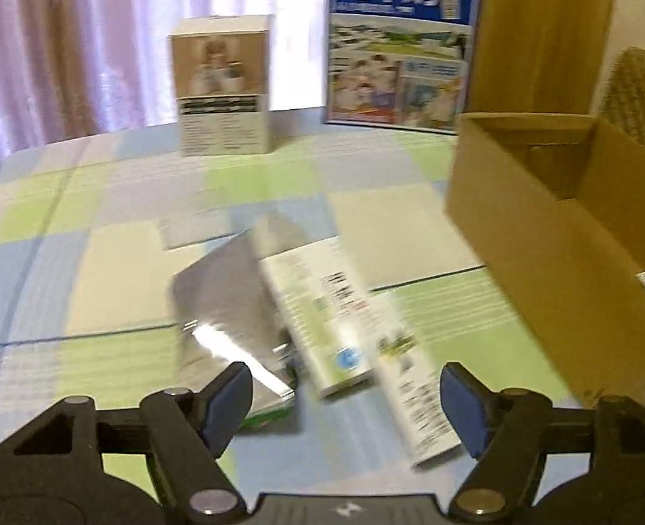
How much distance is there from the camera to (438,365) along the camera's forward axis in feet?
1.178

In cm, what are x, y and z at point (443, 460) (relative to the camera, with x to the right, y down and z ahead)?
(8.3, 13.9, 29.1)

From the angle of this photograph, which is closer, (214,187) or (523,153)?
(523,153)

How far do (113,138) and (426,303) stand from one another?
1.864 feet

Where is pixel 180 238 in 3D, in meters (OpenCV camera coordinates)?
(-0.155, -0.026, 0.481)

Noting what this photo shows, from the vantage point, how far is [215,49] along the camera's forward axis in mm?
527

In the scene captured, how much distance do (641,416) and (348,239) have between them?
418 mm

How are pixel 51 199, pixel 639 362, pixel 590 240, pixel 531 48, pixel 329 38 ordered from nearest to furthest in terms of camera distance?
pixel 639 362, pixel 590 240, pixel 51 199, pixel 329 38, pixel 531 48

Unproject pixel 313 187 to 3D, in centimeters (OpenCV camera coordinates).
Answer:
(-1.1, -9.2, 56.2)

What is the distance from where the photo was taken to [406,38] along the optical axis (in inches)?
23.69

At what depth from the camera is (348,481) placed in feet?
0.924

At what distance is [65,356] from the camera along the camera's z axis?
35.5 centimetres

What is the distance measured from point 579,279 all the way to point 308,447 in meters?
0.233

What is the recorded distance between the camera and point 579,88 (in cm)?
89.7

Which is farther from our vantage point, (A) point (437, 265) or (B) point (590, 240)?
(A) point (437, 265)

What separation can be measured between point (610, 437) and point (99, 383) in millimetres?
365

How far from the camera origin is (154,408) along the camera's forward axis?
0.092 meters

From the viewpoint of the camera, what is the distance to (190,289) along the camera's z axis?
0.365 m

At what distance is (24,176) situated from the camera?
23.12 inches

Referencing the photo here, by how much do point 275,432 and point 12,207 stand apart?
49.2cm

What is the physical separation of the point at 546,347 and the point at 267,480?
0.840ft

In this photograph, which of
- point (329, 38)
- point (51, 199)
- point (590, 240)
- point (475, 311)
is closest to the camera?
point (590, 240)

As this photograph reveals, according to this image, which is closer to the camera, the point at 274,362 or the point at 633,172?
the point at 274,362
